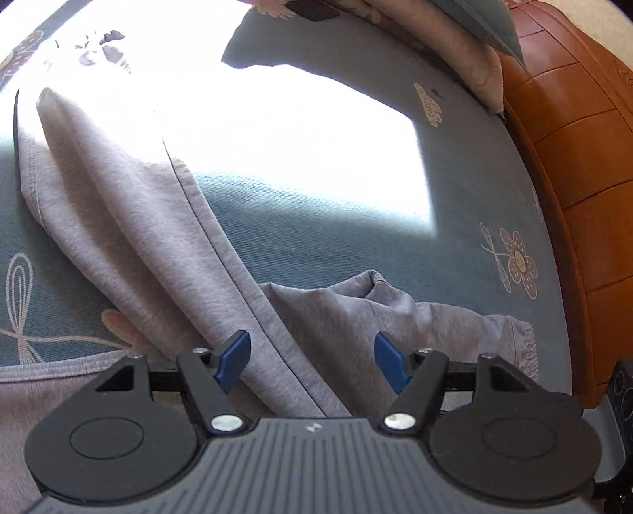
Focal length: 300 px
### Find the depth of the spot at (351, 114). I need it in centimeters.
around 35.9cm

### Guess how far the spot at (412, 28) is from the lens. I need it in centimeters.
around 55.2cm

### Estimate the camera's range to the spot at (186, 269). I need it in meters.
around 0.171m

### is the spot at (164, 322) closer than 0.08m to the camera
no

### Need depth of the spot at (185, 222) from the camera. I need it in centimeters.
around 18.3cm

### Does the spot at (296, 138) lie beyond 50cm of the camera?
no

